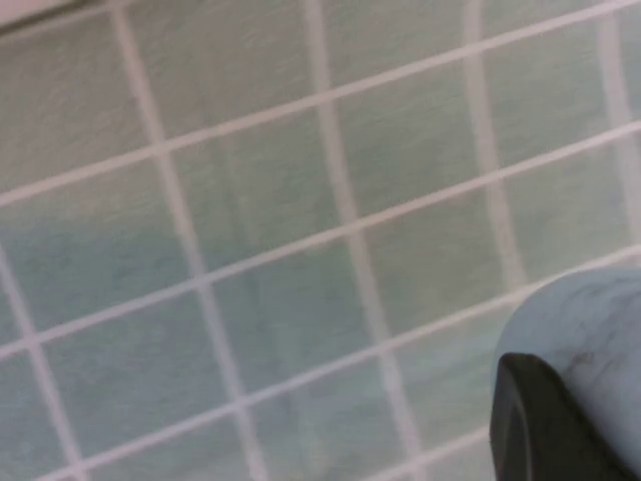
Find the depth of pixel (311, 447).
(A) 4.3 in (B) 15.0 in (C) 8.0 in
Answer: C
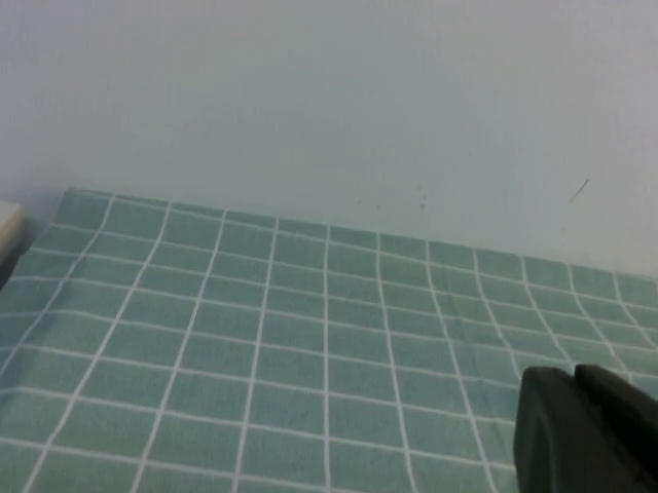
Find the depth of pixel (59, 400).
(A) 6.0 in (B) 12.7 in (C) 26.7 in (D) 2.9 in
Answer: B
